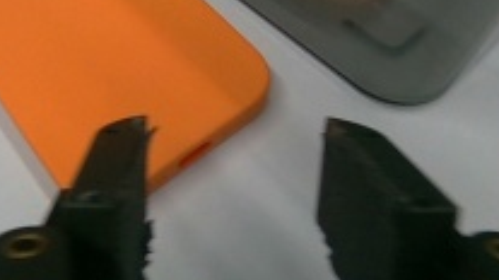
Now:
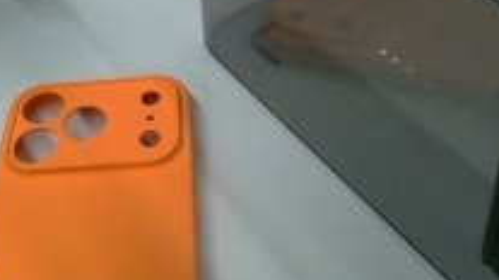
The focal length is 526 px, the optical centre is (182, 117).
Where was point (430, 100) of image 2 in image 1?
out of view
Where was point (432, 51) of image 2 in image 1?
out of view
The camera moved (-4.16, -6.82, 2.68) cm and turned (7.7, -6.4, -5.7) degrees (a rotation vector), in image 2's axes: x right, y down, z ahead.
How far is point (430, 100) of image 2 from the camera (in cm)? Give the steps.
Match in image 1: out of view, so can't triangulate
Depth ≈ 13.2 cm
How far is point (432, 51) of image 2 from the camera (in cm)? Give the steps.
Match in image 1: out of view, so can't triangulate
Depth ≈ 12.3 cm
